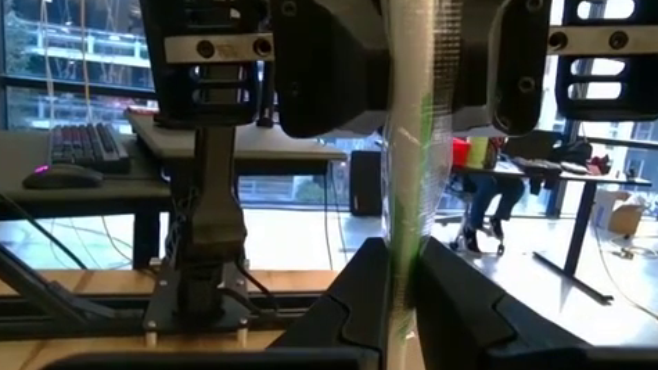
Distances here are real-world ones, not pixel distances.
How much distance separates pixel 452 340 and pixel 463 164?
2.399 m

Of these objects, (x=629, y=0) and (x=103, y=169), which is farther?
(x=103, y=169)

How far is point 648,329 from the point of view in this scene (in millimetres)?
2408

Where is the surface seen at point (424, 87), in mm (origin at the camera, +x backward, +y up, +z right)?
(-89, 20, 19)

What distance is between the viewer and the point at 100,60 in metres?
3.243

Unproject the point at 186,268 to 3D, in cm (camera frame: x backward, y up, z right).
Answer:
(-57.2, -10.2, -17.5)

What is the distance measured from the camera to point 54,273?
680 mm

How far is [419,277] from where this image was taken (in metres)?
0.087

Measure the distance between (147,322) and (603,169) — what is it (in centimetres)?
304.0

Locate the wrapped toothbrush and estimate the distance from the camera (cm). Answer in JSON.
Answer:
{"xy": [405, 239], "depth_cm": 9.5}

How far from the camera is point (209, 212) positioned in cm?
54.8

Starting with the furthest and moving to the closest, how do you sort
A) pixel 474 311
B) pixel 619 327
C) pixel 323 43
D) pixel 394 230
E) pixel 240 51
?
pixel 619 327 > pixel 240 51 > pixel 323 43 > pixel 394 230 > pixel 474 311

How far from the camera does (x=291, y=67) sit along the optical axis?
0.143 m

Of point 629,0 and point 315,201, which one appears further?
point 315,201

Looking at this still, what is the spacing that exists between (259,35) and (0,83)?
3722 millimetres

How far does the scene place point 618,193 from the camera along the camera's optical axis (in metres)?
3.786

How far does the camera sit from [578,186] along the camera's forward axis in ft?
13.106

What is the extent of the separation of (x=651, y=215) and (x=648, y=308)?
7.405 ft
